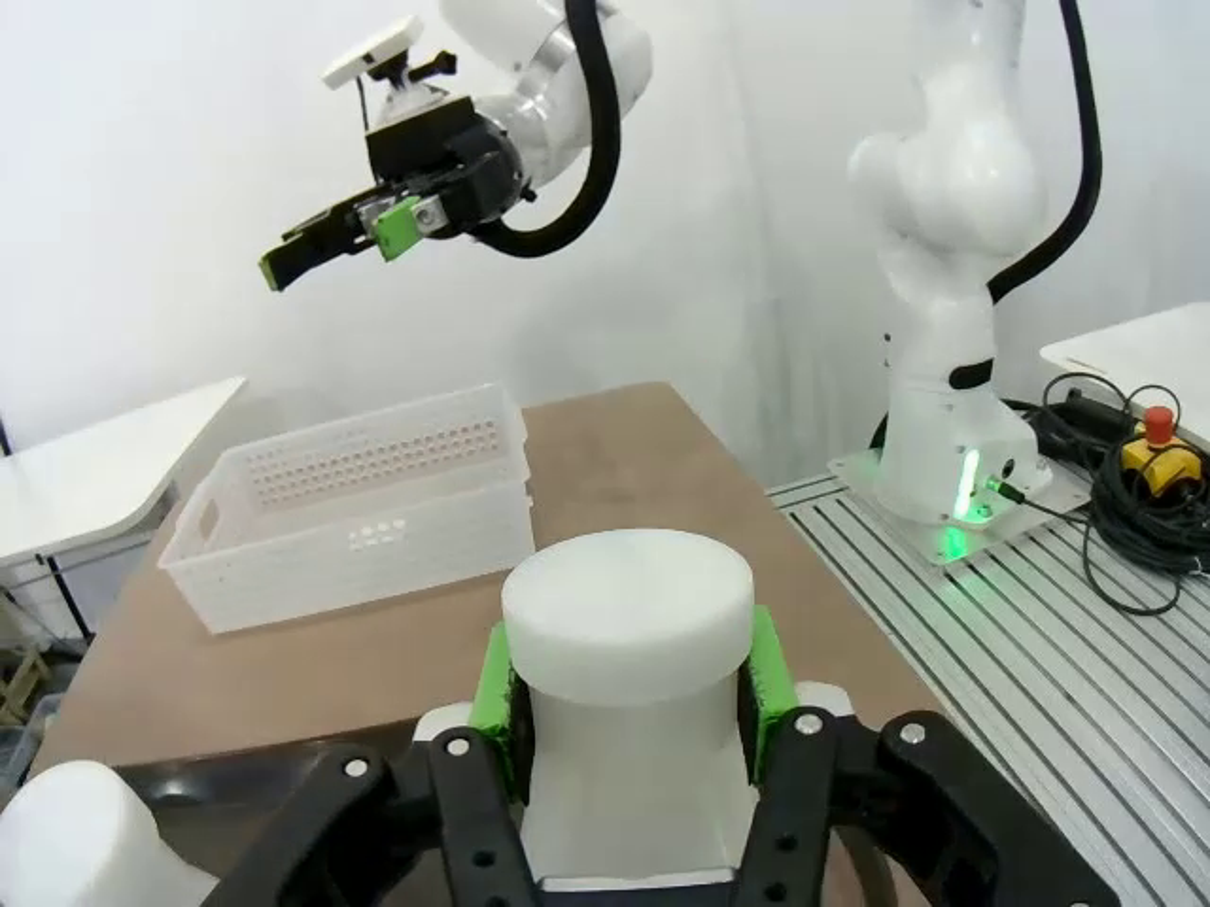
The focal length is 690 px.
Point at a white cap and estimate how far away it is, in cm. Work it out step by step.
Pixel: (628, 615)
Edge pixels: (505, 617), (751, 617)
Size in the image = 751 - 505 = 246 px
Actual size ≈ 4.6 cm
Distance from the camera = focal length · actual size / size in the image = 690 · 4.6 / 246 = 12.9 cm
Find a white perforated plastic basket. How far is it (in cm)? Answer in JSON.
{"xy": [397, 471], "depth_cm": 63.4}
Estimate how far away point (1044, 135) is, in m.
1.439
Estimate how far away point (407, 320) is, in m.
1.365
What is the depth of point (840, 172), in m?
1.454
